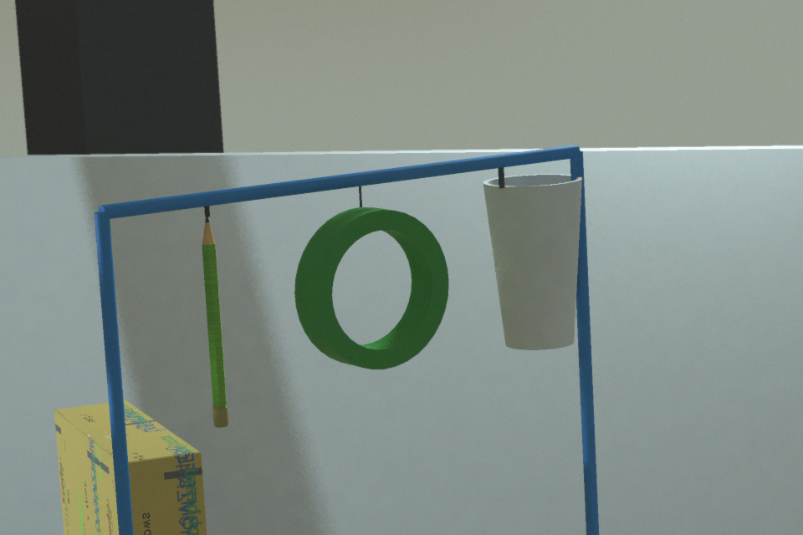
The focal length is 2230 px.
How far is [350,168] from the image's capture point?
2.04 metres

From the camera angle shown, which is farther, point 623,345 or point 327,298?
point 623,345

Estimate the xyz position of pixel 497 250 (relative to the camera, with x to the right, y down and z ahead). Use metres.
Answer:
(0.064, -0.012, 1.495)

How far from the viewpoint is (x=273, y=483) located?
212.1 centimetres

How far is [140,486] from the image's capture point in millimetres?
1463

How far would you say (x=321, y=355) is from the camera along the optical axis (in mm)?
2080

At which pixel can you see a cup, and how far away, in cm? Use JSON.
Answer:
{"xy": [535, 257], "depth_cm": 148.0}

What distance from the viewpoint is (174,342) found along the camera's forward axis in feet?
7.01

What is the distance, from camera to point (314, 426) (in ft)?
6.87

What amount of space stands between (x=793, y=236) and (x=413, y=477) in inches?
16.79

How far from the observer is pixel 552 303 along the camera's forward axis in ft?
4.88

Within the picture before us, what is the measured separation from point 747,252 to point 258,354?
1.582 ft

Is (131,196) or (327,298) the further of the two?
(131,196)

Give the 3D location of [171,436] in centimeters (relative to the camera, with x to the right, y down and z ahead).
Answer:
(-15.7, 11.6, 152.4)

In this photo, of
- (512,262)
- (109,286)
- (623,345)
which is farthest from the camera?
(623,345)

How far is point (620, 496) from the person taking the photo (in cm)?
199.1

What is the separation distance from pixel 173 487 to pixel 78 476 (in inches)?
5.29

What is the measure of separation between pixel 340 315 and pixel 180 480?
608mm
